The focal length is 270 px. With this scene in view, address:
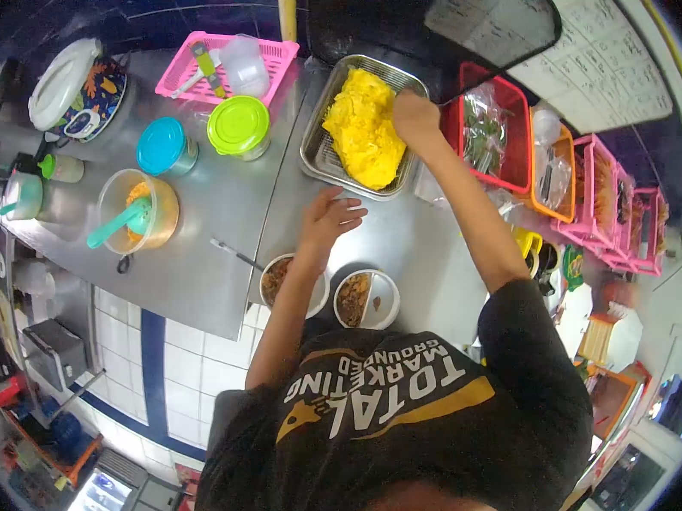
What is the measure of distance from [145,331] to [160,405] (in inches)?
23.27

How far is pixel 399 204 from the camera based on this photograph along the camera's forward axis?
587 mm

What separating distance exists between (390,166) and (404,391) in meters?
0.393

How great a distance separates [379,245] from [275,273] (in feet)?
0.796

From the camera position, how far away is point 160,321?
1.300m

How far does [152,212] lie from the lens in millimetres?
375

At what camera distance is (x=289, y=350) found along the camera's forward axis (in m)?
0.363

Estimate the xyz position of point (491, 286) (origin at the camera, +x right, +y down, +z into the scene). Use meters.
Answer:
(0.209, 0.043, 0.323)

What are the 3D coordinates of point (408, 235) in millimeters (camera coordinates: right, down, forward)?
(154, -46, 590)

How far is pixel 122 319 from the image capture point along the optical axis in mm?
1241

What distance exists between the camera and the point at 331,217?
36.8 centimetres

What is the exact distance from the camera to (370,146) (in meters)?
0.474

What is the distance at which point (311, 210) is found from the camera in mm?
396

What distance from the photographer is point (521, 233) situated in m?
0.533

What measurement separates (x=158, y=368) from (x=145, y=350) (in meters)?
0.145

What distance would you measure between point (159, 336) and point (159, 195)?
1.299 metres

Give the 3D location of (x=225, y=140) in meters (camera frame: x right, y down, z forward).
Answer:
(-0.201, -0.201, 0.399)

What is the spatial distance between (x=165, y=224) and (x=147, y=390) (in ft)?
5.680
